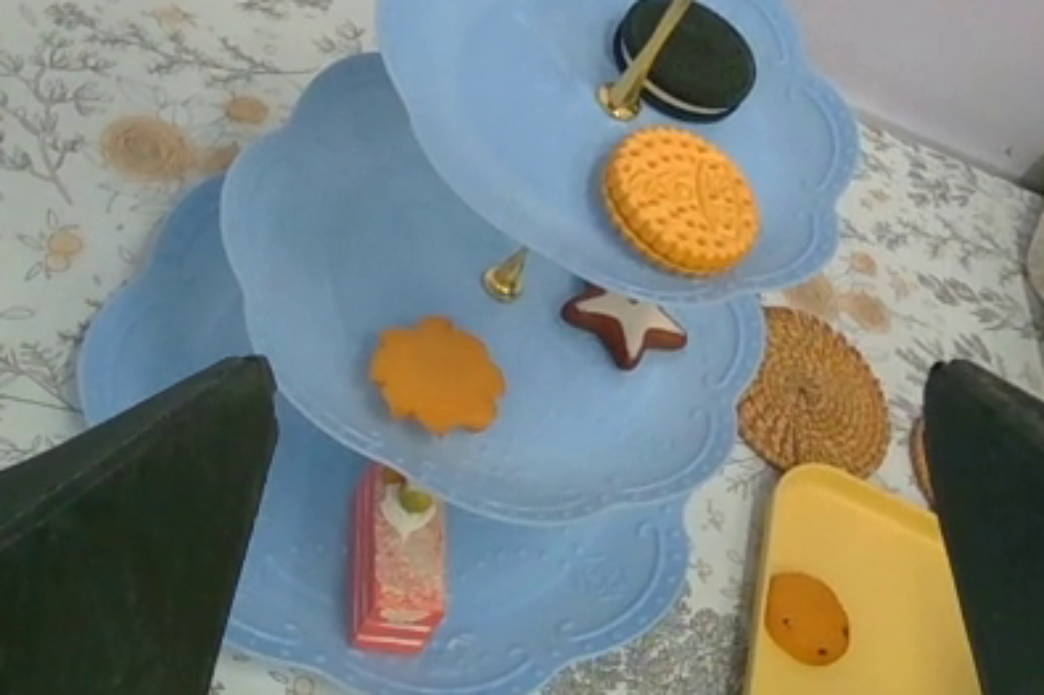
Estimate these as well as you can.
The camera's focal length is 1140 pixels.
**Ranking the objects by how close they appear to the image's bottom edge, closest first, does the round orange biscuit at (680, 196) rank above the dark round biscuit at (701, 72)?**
Yes

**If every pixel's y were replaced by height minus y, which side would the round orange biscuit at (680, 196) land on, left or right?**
Right

